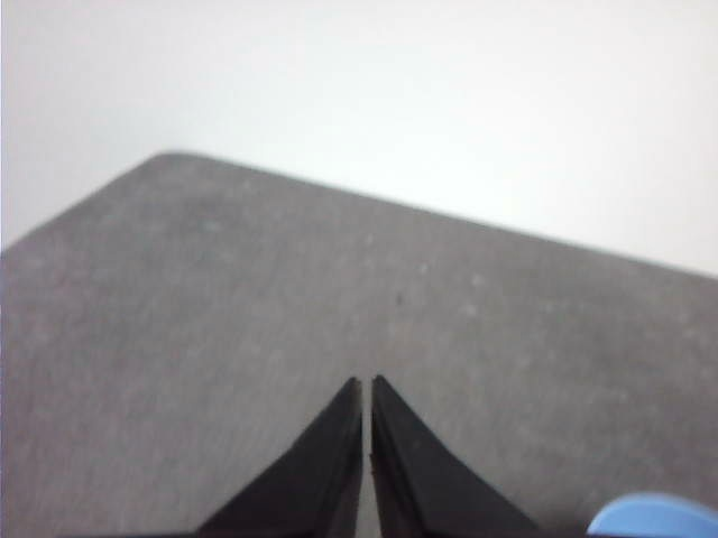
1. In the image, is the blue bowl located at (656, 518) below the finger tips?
yes
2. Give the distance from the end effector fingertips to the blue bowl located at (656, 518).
24.6 cm
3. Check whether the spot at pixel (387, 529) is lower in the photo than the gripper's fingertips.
yes
